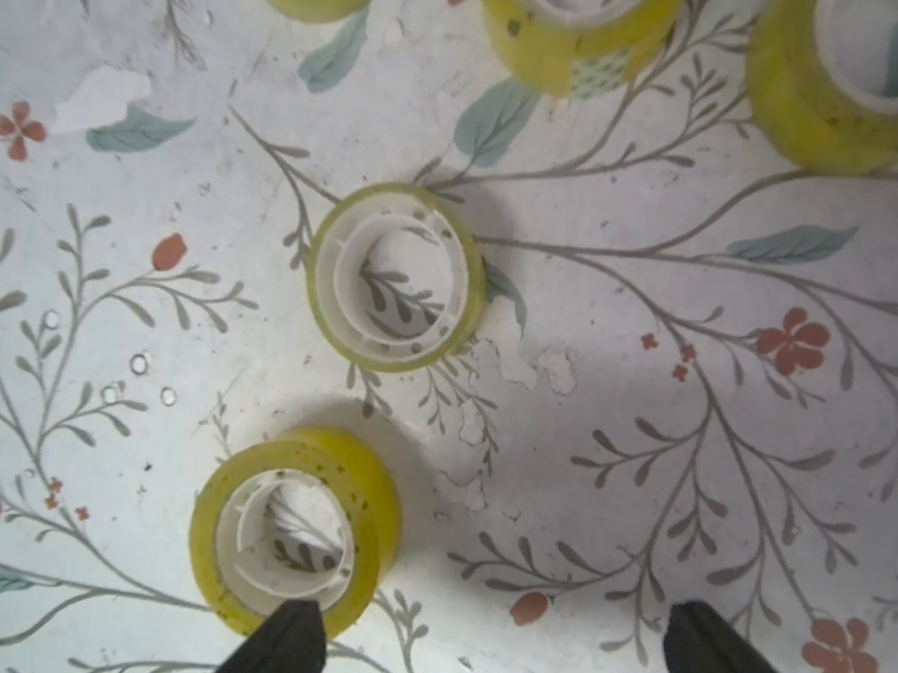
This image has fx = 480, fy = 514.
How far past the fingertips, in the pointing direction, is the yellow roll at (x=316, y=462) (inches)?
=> Around 1.1 inches forward.
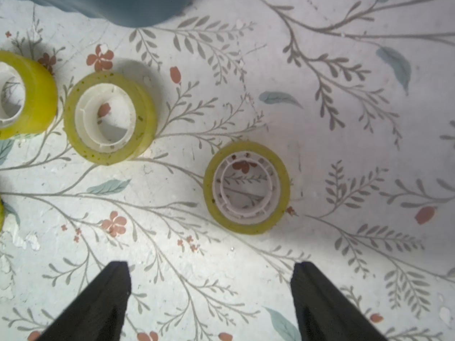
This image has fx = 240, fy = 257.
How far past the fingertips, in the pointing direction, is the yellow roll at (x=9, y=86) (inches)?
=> Around 3.6 inches forward.
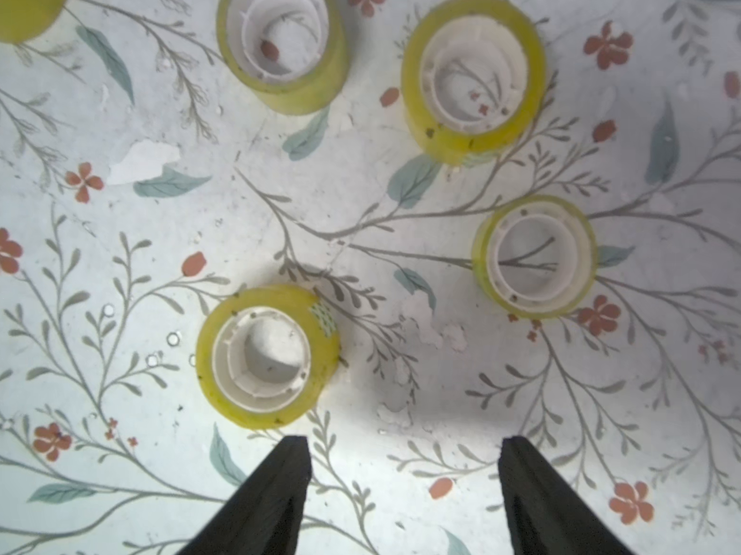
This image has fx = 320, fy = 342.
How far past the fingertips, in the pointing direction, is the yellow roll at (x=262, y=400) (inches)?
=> Around 1.0 inches forward.
